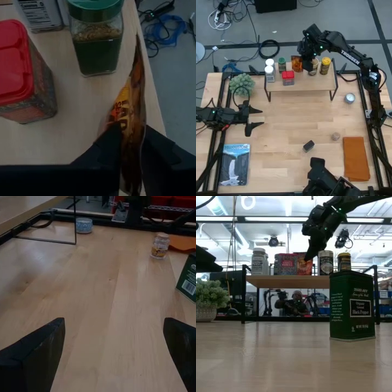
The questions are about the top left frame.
Compute the depth difference, pixel (14, 11) minus pixel (103, 17). (in cm) Just the number.
=> 11.9
Estimate depth: the green-capped jar at pixel (96, 35). (in cm) Just the number.
=> 13.5
Give the depth of the red tin at pixel (1, 71) relative to the camera. (in cm) Just the number.
=> 12.6
i need the depth for pixel (187, 45)
(in cm) Just the number.
=> 128.9
Estimate the distance between the camera and pixel (9, 136). (in cm) Just the number.
=> 19.0
